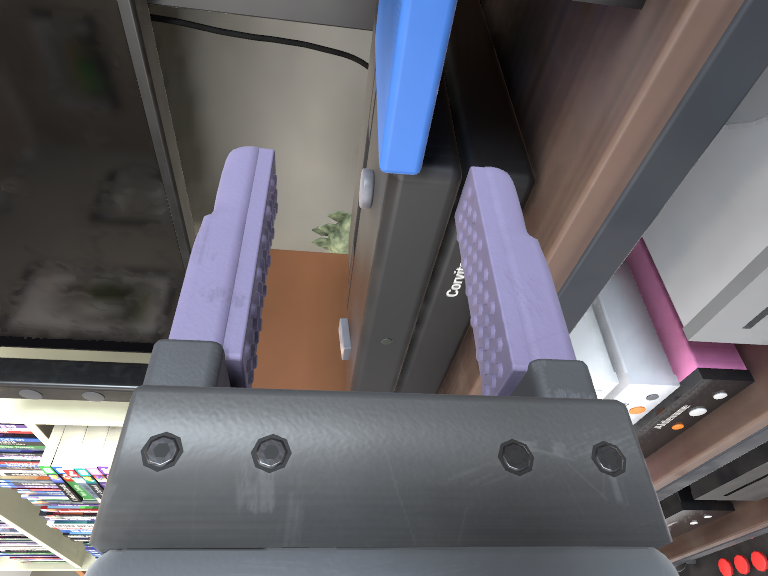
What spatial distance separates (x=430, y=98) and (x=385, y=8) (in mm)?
56

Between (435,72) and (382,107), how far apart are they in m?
0.033

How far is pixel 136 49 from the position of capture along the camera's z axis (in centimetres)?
43.5

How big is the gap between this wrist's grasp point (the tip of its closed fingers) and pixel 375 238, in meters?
0.112

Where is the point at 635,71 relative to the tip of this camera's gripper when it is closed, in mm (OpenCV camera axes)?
(74, -35, 19)

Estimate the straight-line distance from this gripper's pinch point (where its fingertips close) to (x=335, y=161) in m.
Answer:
0.709

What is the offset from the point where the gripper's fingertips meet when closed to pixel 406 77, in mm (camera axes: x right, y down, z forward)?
(10, -41, 37)

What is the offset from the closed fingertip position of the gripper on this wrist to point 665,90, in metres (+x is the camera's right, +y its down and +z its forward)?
(0.080, -0.029, 0.015)

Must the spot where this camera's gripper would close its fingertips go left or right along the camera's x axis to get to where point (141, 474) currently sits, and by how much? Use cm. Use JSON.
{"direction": "left", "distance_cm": 2.5}

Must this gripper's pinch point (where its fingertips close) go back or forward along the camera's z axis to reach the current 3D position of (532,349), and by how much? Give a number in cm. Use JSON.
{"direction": "back", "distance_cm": 3.6}

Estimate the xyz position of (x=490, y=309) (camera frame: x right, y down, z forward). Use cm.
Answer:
(2.1, 0.4, 10.1)

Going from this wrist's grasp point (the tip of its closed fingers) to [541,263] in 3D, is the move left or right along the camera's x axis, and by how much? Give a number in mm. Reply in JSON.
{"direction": "right", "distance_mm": 35}

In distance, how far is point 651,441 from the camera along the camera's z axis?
39.5 cm

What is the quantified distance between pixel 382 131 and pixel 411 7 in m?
0.046

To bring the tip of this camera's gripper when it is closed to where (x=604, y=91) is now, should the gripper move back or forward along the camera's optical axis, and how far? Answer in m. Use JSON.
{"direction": "forward", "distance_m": 0.035}

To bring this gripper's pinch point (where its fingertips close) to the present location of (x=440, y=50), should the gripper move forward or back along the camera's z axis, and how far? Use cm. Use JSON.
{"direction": "forward", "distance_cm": 3.1}

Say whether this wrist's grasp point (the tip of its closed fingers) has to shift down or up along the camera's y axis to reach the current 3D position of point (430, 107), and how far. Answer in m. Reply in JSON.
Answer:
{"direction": "up", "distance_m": 0.034}

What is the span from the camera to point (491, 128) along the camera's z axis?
224 millimetres

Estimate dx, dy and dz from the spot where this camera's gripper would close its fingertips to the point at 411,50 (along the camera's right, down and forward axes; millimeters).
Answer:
(11, -46, 30)

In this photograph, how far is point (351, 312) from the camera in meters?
0.383
